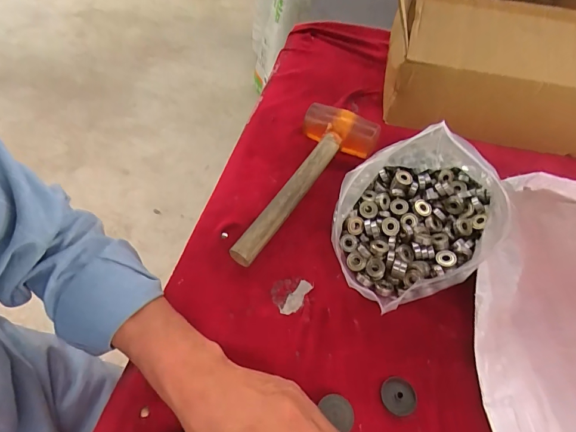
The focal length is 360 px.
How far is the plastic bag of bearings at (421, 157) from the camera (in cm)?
41.8
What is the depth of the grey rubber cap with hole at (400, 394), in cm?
33.9
